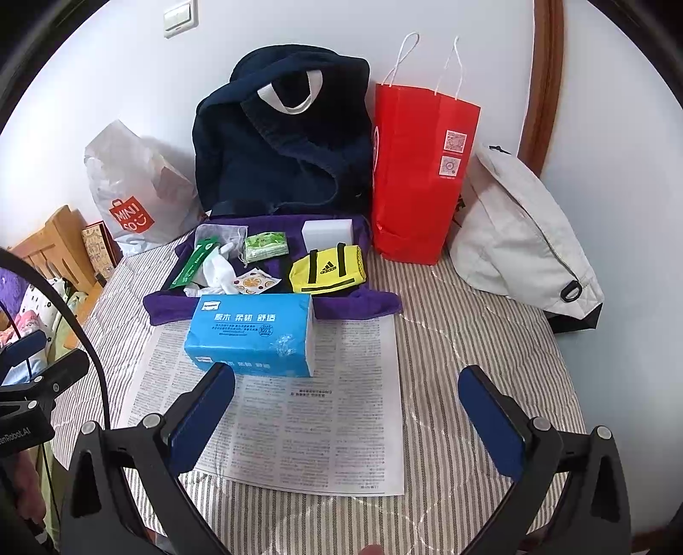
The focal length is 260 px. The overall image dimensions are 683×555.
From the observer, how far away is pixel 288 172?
1.638 feet

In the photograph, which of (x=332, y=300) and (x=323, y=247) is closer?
(x=332, y=300)

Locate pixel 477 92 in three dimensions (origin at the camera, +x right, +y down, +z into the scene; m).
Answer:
(0.291, -0.439, 0.404)

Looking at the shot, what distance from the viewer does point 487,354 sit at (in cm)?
32.4

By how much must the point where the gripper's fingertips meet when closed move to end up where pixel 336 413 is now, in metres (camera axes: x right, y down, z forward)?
(-0.012, 0.103, 0.148)

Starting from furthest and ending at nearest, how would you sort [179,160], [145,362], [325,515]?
[179,160] > [145,362] > [325,515]

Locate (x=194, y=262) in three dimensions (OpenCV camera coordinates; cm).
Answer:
(-25.8, -4.8, 39.3)

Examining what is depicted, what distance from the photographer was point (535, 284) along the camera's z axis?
299mm

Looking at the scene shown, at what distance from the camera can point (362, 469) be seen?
0.755 ft

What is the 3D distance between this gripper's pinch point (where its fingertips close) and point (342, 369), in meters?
0.198

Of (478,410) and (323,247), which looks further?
(323,247)

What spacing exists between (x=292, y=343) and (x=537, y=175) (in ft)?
2.182

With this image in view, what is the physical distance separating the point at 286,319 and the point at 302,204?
243 millimetres

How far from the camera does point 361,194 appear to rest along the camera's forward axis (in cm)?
49.9

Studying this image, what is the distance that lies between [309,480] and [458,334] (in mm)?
274

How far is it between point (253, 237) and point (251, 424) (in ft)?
1.027

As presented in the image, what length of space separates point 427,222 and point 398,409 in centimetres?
26.7

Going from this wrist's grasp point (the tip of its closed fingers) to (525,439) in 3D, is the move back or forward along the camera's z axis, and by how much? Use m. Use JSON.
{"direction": "back", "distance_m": 0.074}

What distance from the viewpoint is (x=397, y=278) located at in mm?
424

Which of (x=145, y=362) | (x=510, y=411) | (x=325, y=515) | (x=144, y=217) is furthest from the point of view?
(x=144, y=217)

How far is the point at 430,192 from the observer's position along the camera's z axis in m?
0.339

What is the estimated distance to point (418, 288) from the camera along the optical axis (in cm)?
40.9

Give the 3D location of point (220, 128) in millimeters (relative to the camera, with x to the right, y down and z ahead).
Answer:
(-255, -328, 414)

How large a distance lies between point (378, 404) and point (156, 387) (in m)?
0.306

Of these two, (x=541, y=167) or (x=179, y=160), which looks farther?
(x=179, y=160)

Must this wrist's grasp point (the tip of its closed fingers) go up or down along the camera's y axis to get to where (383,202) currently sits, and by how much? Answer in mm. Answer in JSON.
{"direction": "up", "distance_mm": 167}

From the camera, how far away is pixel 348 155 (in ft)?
1.465
